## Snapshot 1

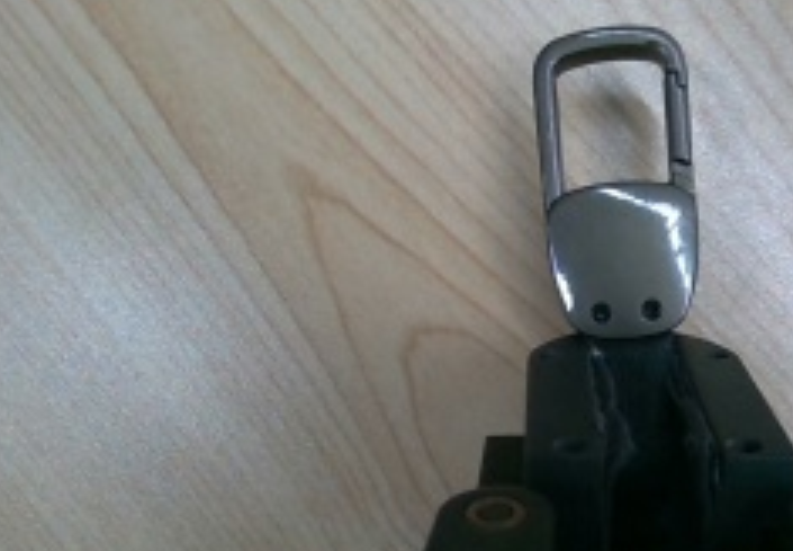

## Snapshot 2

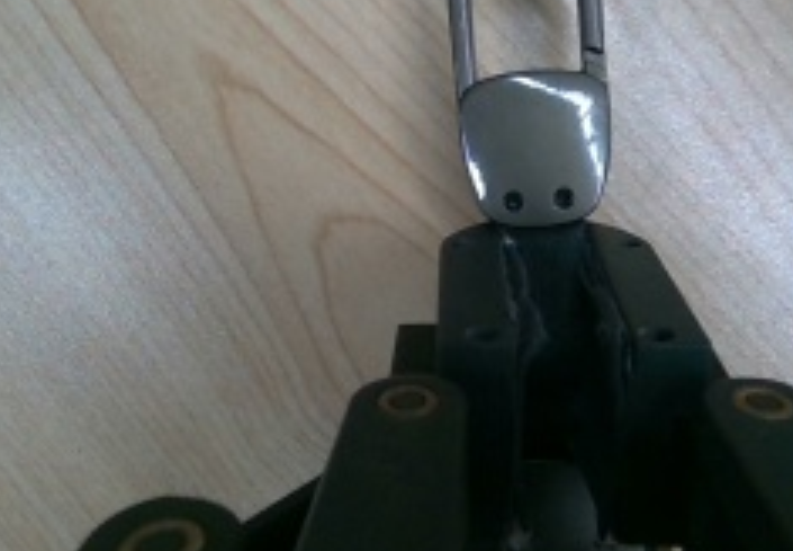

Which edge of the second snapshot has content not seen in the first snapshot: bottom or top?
bottom

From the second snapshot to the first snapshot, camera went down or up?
up

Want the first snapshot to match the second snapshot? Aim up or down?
down

